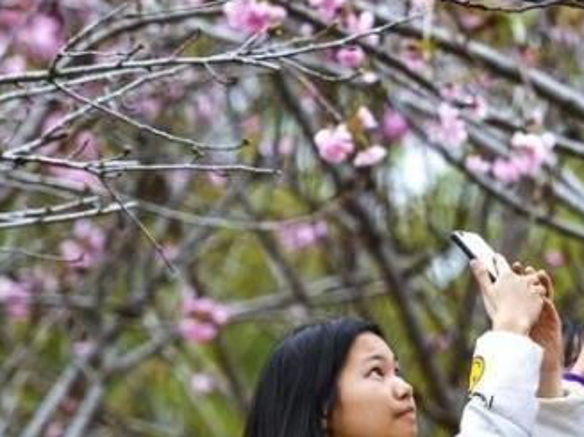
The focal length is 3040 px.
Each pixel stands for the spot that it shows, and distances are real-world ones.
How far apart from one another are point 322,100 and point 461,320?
439cm

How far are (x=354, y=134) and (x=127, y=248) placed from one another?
4.97 m

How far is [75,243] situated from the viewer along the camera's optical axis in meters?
14.8

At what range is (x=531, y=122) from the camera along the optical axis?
10294mm

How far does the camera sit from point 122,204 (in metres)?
6.72

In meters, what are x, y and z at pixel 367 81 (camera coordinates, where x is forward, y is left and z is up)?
(9.66, -0.24, 0.44)

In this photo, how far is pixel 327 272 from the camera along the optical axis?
1677 centimetres

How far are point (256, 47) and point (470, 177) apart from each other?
2801mm

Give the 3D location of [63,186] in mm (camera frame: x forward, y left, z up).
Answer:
(8630, 647, 91)

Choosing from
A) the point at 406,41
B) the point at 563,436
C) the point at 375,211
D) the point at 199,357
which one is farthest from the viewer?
the point at 199,357

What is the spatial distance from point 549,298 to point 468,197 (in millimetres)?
9042

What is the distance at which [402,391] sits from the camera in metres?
5.46

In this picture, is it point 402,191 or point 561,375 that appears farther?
point 402,191

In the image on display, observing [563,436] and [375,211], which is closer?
[563,436]

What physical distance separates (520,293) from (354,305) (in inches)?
392

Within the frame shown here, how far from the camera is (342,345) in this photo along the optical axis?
216 inches

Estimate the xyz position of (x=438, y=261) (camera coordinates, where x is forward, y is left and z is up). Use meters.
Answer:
(14.42, -0.69, -0.20)

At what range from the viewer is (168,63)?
272 inches

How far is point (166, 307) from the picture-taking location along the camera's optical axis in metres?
17.6

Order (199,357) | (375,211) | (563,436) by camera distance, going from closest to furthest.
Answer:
1. (563,436)
2. (375,211)
3. (199,357)

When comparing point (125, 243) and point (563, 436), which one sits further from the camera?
point (125, 243)

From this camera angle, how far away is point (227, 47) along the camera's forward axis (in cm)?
1144

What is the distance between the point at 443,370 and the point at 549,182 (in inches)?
173
